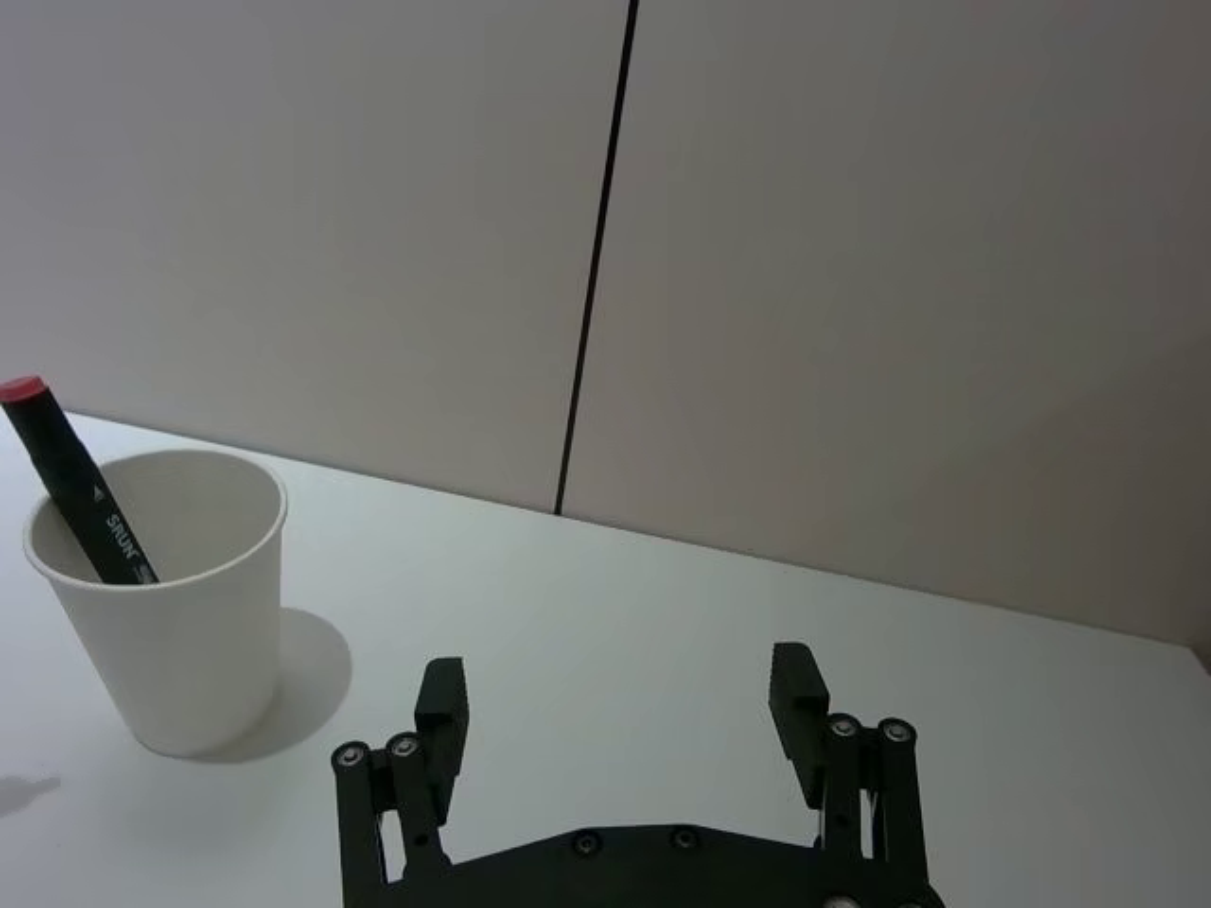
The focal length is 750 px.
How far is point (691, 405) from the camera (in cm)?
44.6
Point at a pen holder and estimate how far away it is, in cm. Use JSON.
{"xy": [182, 647], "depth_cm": 27.8}
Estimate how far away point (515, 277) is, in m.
0.417
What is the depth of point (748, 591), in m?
0.474
